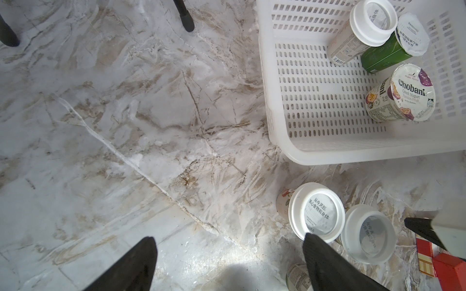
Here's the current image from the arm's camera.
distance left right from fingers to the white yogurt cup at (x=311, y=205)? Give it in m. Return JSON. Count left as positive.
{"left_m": -0.101}
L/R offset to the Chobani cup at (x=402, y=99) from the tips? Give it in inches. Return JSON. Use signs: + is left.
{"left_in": -10.9}
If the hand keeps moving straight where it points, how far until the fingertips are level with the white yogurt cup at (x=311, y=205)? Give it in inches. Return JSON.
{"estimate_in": 3.6}
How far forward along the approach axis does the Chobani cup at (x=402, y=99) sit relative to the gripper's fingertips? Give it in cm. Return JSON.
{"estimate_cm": 20.6}
